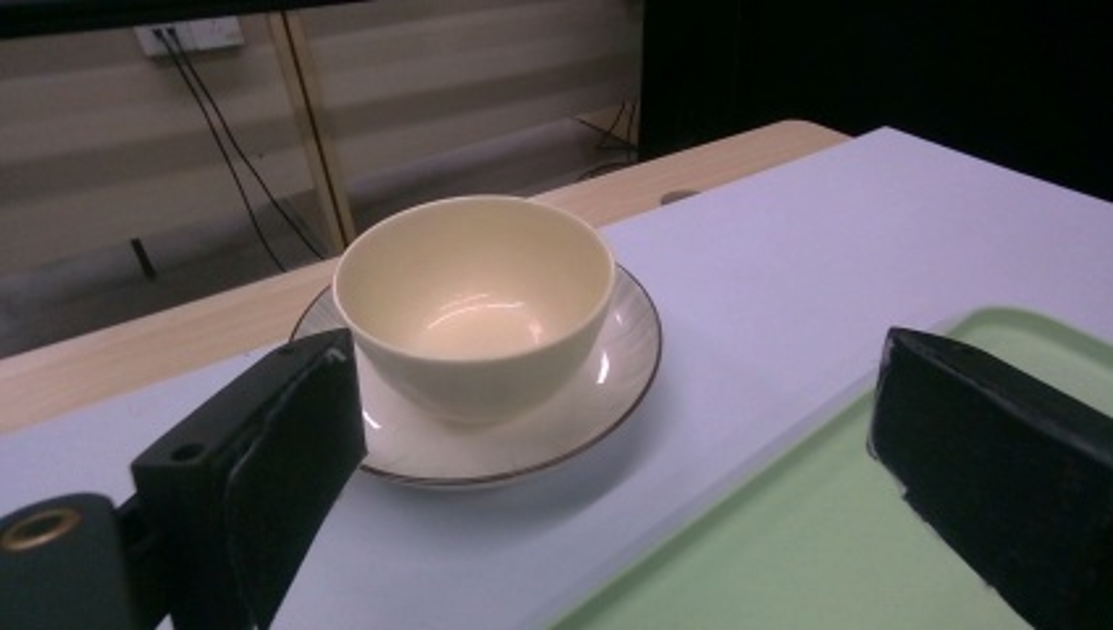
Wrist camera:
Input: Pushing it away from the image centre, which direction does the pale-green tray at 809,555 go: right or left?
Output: Right
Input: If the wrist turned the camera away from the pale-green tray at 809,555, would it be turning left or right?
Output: Left
